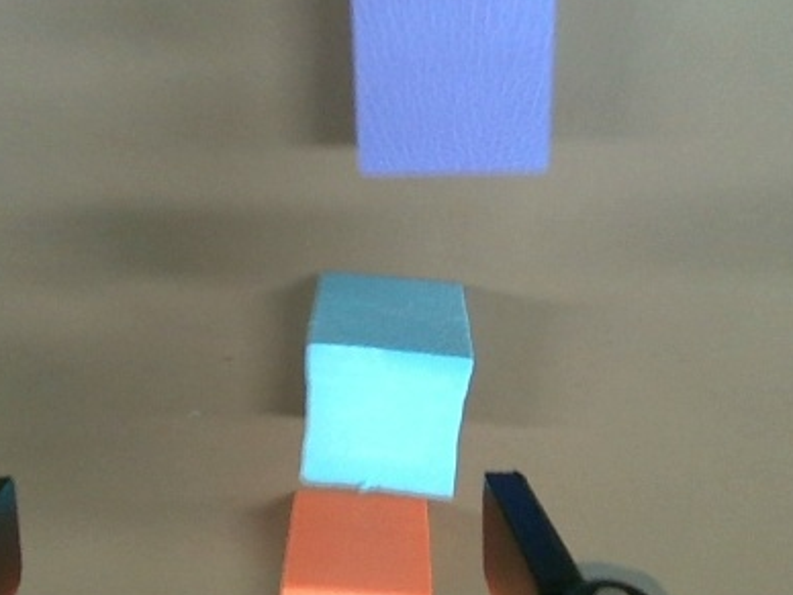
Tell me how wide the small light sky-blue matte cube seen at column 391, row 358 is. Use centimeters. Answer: 5.4 centimeters
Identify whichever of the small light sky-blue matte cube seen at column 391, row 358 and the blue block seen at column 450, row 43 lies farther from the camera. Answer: The small light sky-blue matte cube
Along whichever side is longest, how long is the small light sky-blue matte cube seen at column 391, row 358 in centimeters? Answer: 7.9 centimeters
